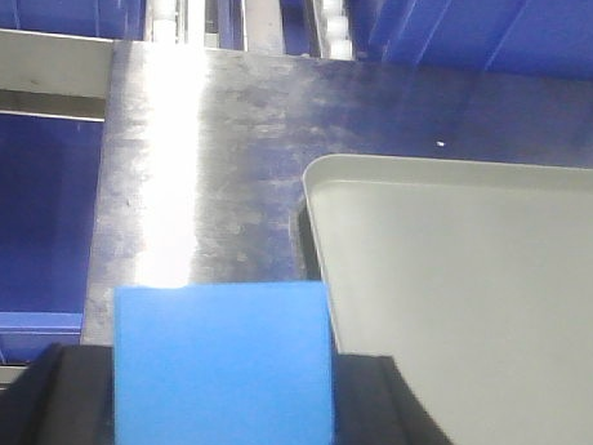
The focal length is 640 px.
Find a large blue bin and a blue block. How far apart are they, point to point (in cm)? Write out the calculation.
Large blue bin: pixel (83, 7), depth ≈ 52.0 cm
Blue block: pixel (223, 409), depth ≈ 10.0 cm
Offset in the image plane ≈ 24.8 cm
Depth offset = 52.0 - 10.0 = 42.0 cm
Distance = √(offset in the image plane² + depth offset²) = √(24.8² + 42.0²) = 48.8 cm
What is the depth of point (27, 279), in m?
1.043
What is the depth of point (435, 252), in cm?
40.2
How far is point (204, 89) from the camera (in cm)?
50.1
